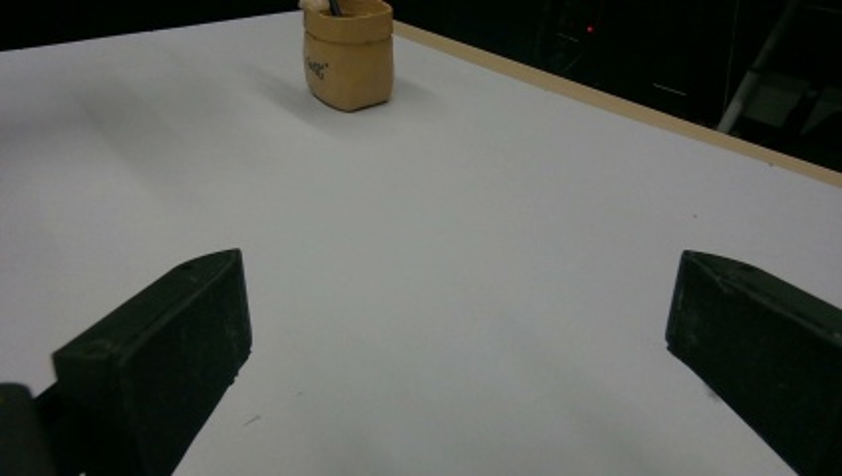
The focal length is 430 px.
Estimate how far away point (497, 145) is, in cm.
33.8
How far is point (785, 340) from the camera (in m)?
0.07
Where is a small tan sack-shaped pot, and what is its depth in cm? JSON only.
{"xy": [348, 54], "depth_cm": 34.2}
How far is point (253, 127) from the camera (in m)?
0.34
